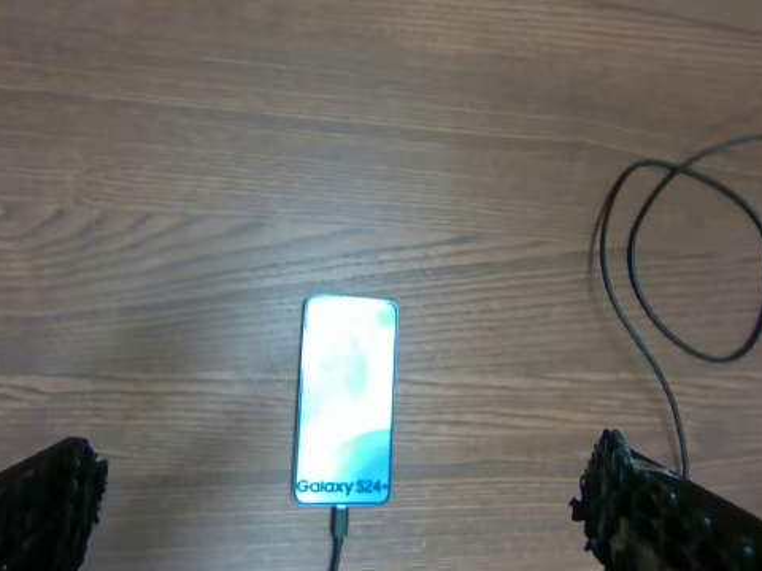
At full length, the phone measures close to 15.9 cm.
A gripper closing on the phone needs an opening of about 7.4 cm.
